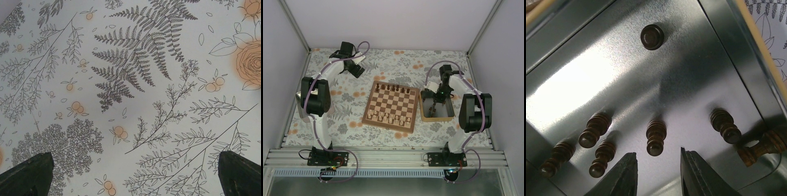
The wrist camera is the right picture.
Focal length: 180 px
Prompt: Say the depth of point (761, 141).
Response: Roughly 130 millimetres

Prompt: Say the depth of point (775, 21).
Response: Roughly 116 millimetres

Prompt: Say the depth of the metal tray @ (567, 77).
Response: Roughly 129 millimetres

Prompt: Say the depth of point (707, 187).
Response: Roughly 58 millimetres

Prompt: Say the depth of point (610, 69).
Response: Roughly 126 millimetres

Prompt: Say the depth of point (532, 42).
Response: Roughly 120 millimetres

